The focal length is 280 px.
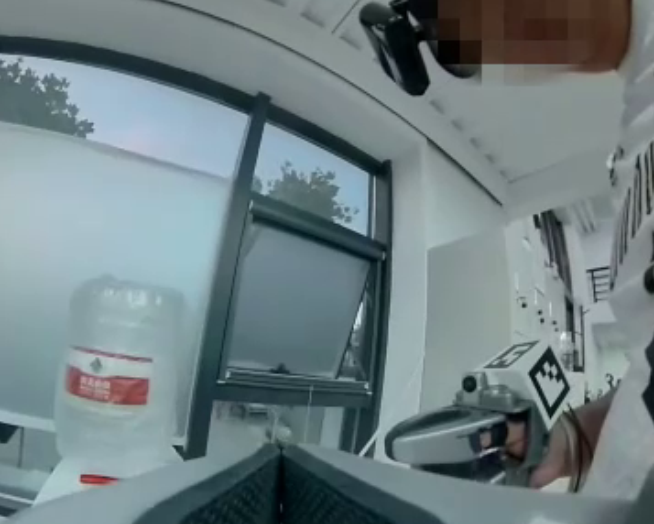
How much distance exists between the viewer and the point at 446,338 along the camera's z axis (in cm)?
122.7

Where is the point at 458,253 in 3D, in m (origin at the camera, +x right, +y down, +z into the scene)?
(0.637, -0.051, 1.322)

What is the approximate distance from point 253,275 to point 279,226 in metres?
0.277

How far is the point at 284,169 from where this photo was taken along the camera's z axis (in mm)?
1573

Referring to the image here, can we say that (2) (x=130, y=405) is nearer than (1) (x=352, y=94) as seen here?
Yes

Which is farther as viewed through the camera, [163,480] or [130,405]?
[130,405]

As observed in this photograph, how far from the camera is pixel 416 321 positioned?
138.6 cm

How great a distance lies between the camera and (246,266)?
1.272 m

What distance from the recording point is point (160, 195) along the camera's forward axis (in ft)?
3.568

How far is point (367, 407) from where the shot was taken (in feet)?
4.551

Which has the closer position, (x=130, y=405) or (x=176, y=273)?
(x=130, y=405)

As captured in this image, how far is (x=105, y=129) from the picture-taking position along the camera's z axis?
3.321 feet

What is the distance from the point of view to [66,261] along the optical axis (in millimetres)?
806

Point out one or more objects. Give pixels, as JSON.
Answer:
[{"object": "translucent round-shouldered water bottle", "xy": [116, 369]}]

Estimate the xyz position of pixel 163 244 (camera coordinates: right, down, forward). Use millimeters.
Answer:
(-679, -92, 1046)

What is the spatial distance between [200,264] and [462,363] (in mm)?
1216

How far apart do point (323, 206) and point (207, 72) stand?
100.3 cm

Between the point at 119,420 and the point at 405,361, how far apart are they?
127.6 centimetres
